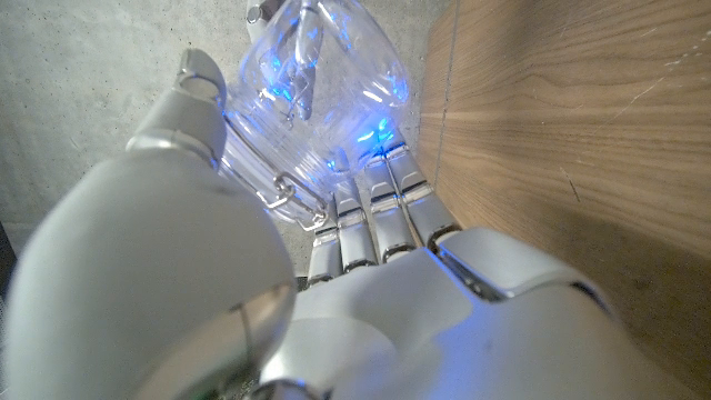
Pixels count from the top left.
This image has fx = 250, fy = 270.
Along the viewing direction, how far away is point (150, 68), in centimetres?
76.6
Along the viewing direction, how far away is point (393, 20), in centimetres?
71.1
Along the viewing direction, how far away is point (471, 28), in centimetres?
44.3
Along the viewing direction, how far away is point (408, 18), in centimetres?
70.7
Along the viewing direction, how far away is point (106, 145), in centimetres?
84.2
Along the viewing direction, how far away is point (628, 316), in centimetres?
17.4
